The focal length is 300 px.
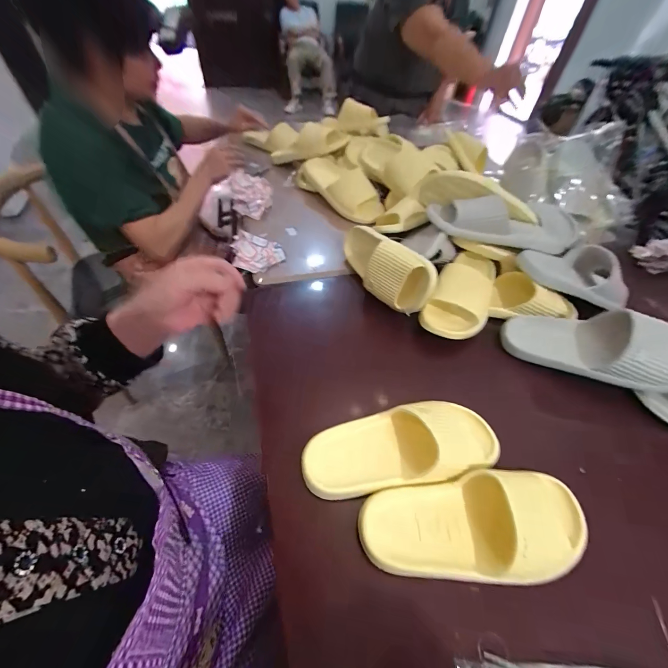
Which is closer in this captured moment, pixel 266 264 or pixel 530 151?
pixel 266 264

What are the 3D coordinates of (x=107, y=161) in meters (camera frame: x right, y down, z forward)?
(-0.499, -0.382, 0.661)

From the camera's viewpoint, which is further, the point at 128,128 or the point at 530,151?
the point at 530,151

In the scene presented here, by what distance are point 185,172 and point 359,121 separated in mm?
540

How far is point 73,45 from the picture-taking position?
554mm

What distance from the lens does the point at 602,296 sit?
564 millimetres

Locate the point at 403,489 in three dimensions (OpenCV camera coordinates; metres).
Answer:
(0.082, 0.185, 0.357)

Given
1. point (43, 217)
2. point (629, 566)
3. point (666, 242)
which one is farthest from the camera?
point (43, 217)

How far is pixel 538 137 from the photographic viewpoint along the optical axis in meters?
0.890

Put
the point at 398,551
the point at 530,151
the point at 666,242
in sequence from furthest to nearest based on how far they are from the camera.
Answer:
the point at 530,151, the point at 666,242, the point at 398,551

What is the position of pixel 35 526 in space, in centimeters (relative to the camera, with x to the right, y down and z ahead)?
(-17.9, 11.5, 17.9)

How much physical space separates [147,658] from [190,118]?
1324 millimetres

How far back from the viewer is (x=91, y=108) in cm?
62.3

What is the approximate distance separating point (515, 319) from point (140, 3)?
881mm

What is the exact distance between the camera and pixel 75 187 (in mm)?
704

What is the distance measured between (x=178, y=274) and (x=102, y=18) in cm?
61.9

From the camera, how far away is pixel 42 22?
52.4 cm

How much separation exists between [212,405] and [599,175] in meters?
1.494

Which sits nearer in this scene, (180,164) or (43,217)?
(180,164)

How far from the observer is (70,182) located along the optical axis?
2.296 ft

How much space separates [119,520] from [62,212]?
4.528 ft

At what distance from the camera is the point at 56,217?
3.738 feet

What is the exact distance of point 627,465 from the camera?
44.4 cm
